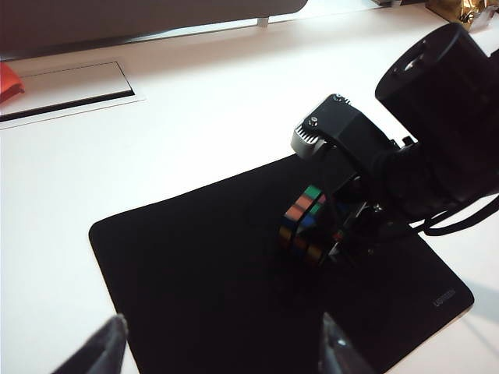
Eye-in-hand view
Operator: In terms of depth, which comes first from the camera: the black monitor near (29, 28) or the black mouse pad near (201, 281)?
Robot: The black mouse pad.
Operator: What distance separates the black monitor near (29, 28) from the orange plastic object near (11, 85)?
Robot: 98 mm.
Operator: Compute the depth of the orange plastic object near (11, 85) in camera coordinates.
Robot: 492 mm.
